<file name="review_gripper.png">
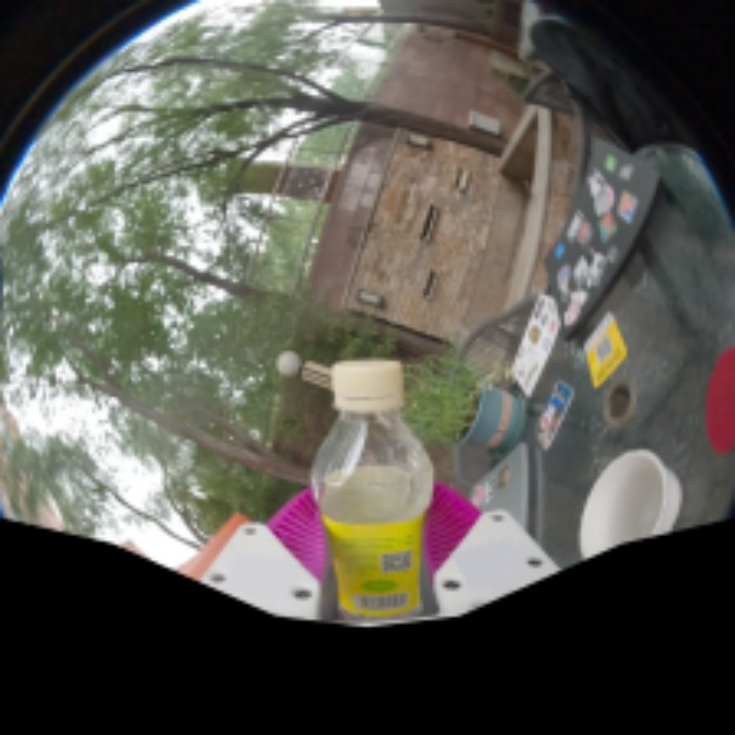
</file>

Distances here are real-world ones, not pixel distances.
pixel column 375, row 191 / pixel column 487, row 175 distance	4.6 ft
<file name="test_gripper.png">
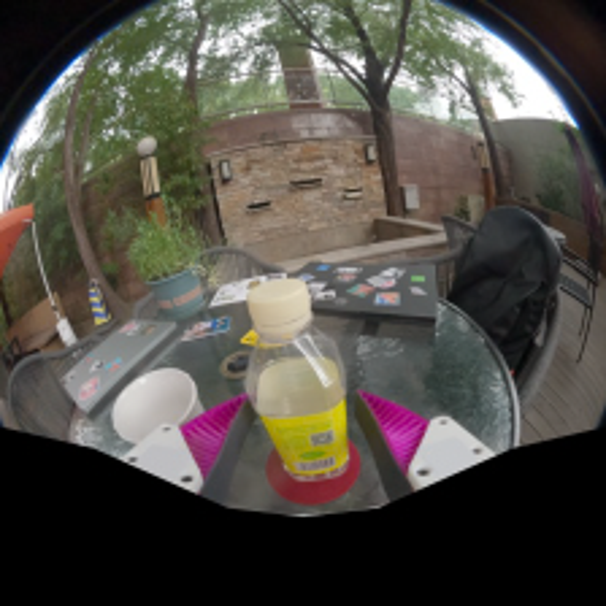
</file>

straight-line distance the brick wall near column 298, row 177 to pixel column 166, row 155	5.9 ft
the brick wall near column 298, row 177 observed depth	9.7 ft
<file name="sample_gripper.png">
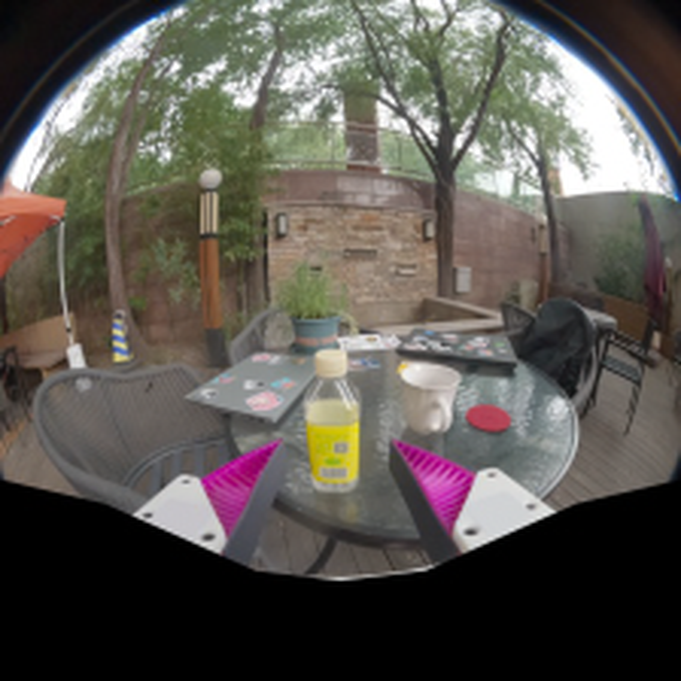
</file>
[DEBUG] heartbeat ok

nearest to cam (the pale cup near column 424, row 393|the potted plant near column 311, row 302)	The pale cup
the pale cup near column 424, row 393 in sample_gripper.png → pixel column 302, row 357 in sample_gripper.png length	1.3 ft
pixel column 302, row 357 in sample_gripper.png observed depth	2.2 ft
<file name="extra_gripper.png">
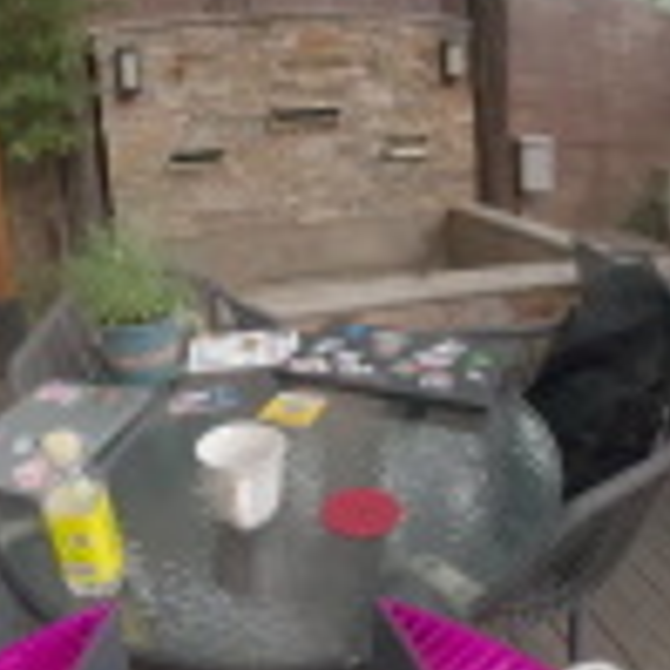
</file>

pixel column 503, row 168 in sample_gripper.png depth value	11.8 ft
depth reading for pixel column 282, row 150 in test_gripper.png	9.0 ft
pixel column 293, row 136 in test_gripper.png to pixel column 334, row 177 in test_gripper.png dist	2.8 ft
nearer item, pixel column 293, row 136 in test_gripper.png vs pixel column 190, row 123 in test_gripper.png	Pixel column 190, row 123 in test_gripper.png
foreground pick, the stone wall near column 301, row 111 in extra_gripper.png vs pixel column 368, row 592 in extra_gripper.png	Pixel column 368, row 592 in extra_gripper.png
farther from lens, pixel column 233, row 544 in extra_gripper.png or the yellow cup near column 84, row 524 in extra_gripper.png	Pixel column 233, row 544 in extra_gripper.png
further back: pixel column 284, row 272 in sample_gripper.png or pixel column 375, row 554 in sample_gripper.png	Pixel column 284, row 272 in sample_gripper.png
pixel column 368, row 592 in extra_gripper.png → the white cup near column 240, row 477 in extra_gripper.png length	0.6 ft
